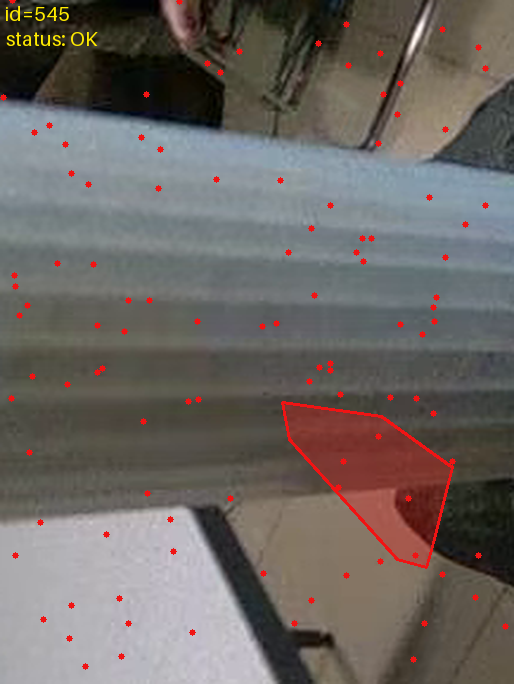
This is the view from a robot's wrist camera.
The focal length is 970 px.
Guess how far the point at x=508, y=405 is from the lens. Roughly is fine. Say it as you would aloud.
six centimetres
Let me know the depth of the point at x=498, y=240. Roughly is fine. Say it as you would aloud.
six centimetres
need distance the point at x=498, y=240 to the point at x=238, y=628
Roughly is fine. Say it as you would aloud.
thirty-one centimetres
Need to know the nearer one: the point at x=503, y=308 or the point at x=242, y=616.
the point at x=503, y=308
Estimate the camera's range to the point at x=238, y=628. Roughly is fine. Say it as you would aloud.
thirty-five centimetres
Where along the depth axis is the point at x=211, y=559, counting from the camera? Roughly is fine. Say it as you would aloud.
thirty-eight centimetres
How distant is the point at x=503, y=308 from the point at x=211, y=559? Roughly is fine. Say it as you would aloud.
thirty-three centimetres
